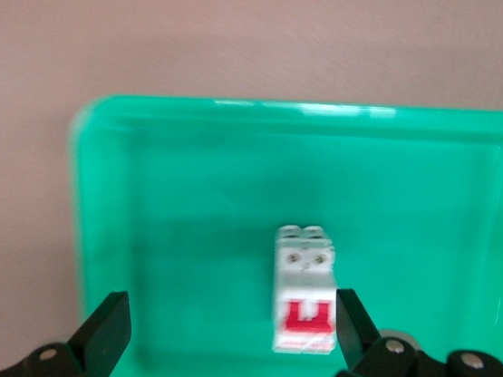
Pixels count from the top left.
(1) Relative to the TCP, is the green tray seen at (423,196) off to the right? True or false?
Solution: True.
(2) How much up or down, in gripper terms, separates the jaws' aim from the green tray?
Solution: Up 2.6 cm.
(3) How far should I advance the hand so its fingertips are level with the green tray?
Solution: Around 10.7 cm.
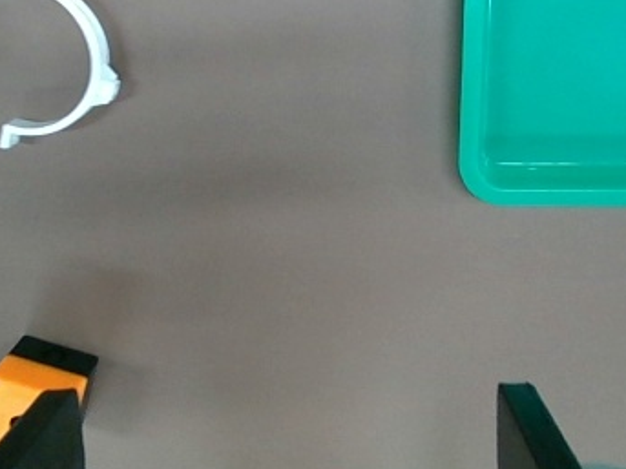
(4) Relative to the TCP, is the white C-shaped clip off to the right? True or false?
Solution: False.
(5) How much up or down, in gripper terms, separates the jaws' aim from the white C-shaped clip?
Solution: Up 5.9 cm.
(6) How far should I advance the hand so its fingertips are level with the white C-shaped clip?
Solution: Around 38.9 cm.
